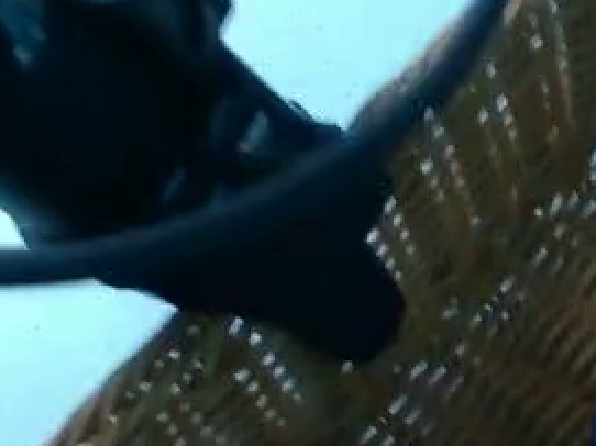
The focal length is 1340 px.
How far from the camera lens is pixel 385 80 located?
0.446 meters

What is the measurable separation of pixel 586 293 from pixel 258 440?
0.355ft

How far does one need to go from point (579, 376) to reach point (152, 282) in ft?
0.508

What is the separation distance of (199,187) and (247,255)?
0.018 m

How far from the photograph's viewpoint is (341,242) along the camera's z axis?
0.942ft

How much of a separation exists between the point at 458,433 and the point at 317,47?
14.8 centimetres

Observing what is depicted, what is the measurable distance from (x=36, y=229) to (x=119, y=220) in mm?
16

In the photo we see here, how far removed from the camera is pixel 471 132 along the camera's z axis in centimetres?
36.1

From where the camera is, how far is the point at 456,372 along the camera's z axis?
14.92 inches

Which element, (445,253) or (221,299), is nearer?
(221,299)

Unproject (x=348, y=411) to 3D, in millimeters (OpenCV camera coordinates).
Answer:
(14, 52, 369)

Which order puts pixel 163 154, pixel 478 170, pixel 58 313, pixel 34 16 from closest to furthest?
pixel 34 16 → pixel 163 154 → pixel 478 170 → pixel 58 313

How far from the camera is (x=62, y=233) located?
0.867 feet

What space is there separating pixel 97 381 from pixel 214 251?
15.8 cm

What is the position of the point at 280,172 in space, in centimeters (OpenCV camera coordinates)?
(-0.3, -1.0, 26.1)

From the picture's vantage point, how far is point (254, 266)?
273 mm

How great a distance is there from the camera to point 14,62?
9.16 inches

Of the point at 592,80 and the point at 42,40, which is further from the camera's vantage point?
the point at 592,80

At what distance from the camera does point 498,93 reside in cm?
36.1

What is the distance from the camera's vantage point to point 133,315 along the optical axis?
41.5cm

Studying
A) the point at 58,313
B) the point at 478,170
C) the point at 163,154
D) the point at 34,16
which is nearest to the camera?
the point at 34,16

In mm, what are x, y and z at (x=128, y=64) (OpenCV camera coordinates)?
(-31, -28, 249)

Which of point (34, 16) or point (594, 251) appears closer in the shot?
point (34, 16)
